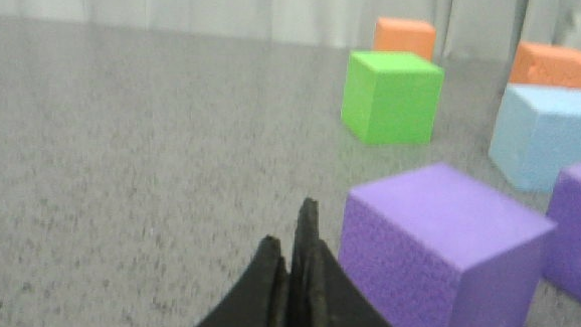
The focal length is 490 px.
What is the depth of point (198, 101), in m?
0.469
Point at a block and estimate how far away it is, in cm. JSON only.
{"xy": [441, 252], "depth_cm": 17.1}
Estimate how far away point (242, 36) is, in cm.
73.7
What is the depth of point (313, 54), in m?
0.681
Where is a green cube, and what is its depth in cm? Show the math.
Location: (392, 88)
Edge pixels: (343, 93), (436, 103)
Apparent size = sqrt((436 - 343)**2 + (103 - 93)**2) = 94 px
True size ~ 8.1 cm
Distance from the camera = focal length * true size / apparent size = 490 * 8.1 / 94 = 42.2 cm
